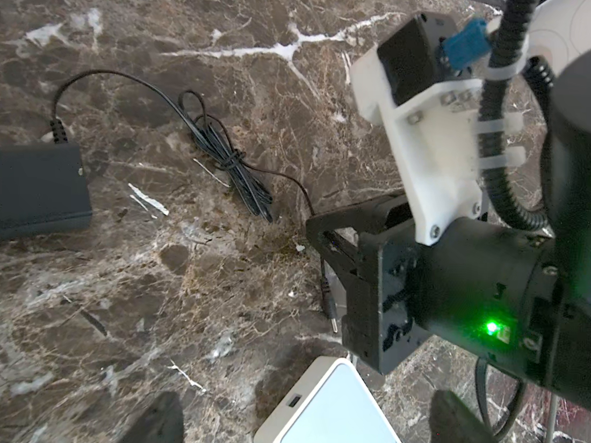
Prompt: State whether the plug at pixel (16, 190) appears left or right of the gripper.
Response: left

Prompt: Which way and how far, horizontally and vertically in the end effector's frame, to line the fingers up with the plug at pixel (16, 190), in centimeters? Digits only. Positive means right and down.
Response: -12.2, -2.5

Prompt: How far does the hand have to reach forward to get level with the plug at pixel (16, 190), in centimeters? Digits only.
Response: 8.1

